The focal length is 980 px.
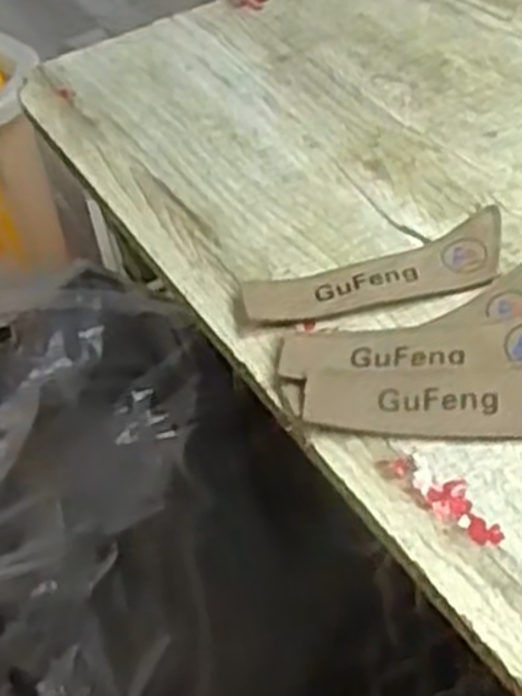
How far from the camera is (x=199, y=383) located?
0.910 m

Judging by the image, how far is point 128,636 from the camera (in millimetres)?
777

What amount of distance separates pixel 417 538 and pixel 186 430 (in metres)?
0.449

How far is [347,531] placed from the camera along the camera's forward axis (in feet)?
2.898

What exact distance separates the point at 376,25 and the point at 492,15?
94mm

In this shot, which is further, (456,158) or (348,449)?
(456,158)

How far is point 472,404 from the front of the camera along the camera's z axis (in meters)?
0.471

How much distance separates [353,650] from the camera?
0.836 m

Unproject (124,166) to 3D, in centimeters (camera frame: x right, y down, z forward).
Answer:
(-9.3, -12.5, 68.1)

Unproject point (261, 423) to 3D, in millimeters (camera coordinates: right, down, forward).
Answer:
(1, 69, 916)

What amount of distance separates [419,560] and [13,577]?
44.3 centimetres

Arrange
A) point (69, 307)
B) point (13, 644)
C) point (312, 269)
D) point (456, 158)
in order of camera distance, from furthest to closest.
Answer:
point (69, 307)
point (13, 644)
point (456, 158)
point (312, 269)

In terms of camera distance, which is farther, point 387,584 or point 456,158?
point 387,584

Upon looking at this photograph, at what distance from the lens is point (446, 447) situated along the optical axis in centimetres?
46.2

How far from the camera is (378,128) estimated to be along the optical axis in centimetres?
66.0

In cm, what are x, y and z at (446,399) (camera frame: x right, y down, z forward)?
(9.1, 2.5, 47.6)

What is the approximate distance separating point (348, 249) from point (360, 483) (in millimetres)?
172

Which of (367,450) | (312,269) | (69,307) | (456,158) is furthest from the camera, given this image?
(69,307)

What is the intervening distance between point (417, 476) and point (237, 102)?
370 mm

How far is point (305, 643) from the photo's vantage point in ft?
2.723

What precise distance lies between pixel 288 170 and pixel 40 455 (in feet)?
1.224

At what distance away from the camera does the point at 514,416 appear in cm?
46.3
